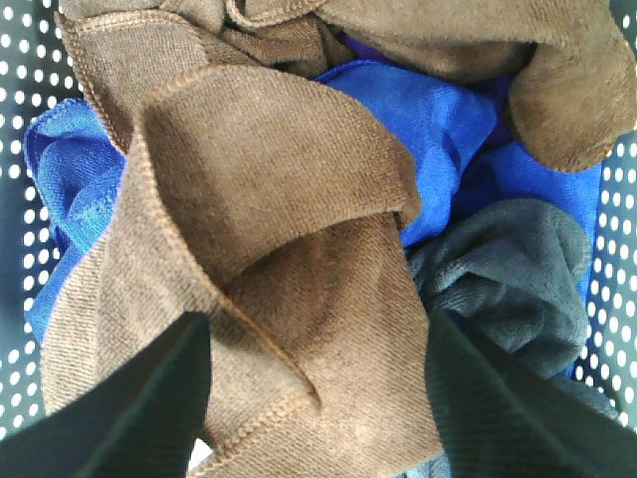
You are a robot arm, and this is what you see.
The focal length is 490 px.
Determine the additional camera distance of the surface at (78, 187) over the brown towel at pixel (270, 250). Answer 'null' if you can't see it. Close to 2.4 in.
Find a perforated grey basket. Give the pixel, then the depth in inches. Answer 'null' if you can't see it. (25, 81), 8.0 in
